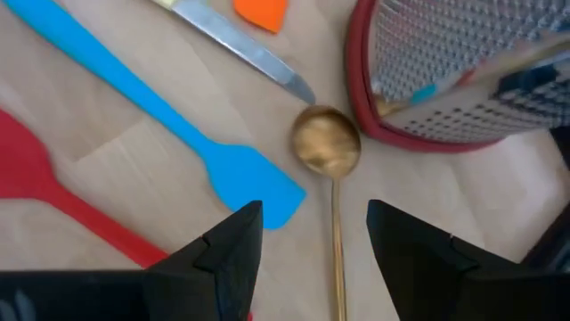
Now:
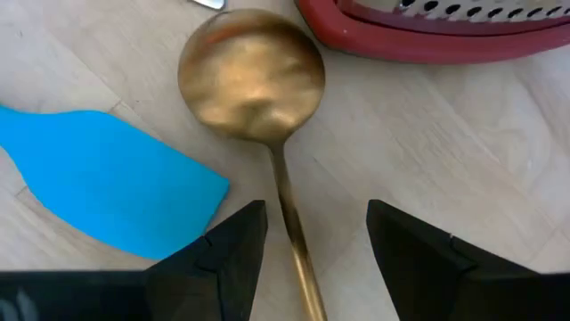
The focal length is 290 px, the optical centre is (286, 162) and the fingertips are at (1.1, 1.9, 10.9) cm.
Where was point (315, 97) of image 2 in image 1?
[354, 156]
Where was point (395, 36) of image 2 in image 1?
[396, 136]
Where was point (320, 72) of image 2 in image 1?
[357, 143]
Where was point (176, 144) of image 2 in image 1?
[283, 169]
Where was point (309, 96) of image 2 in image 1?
[351, 155]
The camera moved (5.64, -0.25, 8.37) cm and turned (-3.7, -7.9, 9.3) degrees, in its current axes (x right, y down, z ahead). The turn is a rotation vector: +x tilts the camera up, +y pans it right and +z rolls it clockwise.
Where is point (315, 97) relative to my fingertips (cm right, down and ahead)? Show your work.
Match in image 1: (354, 156)
Lens distortion: small
Without the rotation = (354, 156) rotated by (3.7, 7.9, -9.3) degrees = (395, 122)
Parallax in x = 395 - 315 = 80 px
Pixels from centre = 395 - 286 = 109 px
Depth = (focal length * move right - pixels from centre * move ahead) / parallax = (290 * 5.64 - 109 * 8.37) / 80 = (1635.6 - 912.33) / 80 = 723.27 / 80 = 9.0 cm
Right of the camera = (x - centre x) * depth / focal length = (315 - 286) * 9.0 / 290 = 0.9 cm
Down from the camera = (y - centre y) * depth / focal length = (97 - 162) * 9.0 / 290 = -2.0 cm
Offset = (right, down, depth) - fingertips = (0.9, -2.0, 9.0) - (1.1, 1.9, 10.9) = (-0.2, -3.9, -1.9) cm
Between the fingers? no
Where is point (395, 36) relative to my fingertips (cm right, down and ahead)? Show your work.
Match in image 1: (396, 136)
Lens distortion: small
Without the rotation = (396, 136) rotated by (3.7, 7.9, -9.3) degrees = (438, 92)
Parallax in y = 92 - 36 = 56 px
Pixels from centre = 92 - 162 = -70 px
Depth = (focal length * move down - pixels from centre * move ahead) / parallax = (290 * (-0.25) - (-70) * 8.37) / 56 = (-72.5 - (-585.9)) / 56 = 513.4 / 56 = 9.2 cm
Right of the camera = (x - centre x) * depth / focal length = (395 - 286) * 9.2 / 290 = 3.5 cm
Down from the camera = (y - centre y) * depth / focal length = (36 - 162) * 9.2 / 290 = -4.0 cm
Offset = (right, down, depth) - fingertips = (3.5, -4.0, 9.2) - (1.1, 1.9, 10.9) = (2.4, -5.9, -1.7) cm
Between the fingers? no
